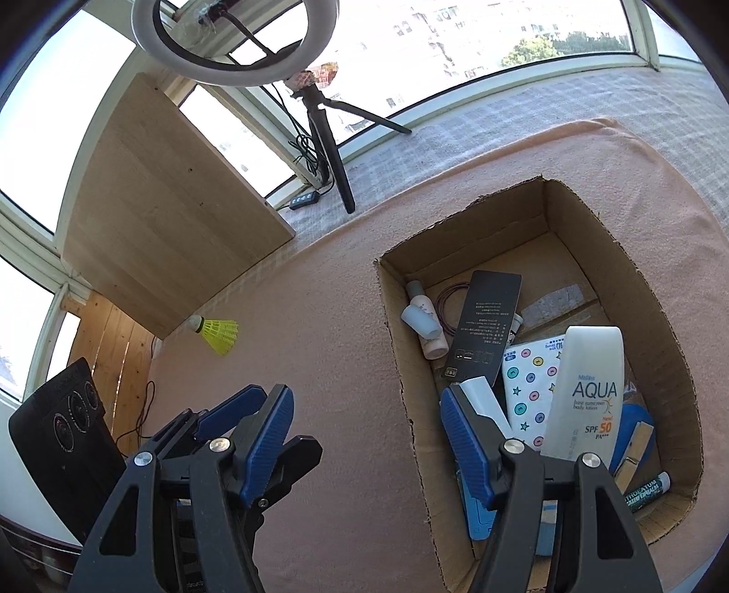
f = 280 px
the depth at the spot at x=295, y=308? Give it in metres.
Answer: 0.350 metres.
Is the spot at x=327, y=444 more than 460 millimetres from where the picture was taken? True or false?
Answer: False.
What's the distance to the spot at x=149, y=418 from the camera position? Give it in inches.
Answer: 20.1 inches.
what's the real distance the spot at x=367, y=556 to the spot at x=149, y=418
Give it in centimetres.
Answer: 63.6 centimetres.
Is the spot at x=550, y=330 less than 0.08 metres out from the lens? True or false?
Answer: False.
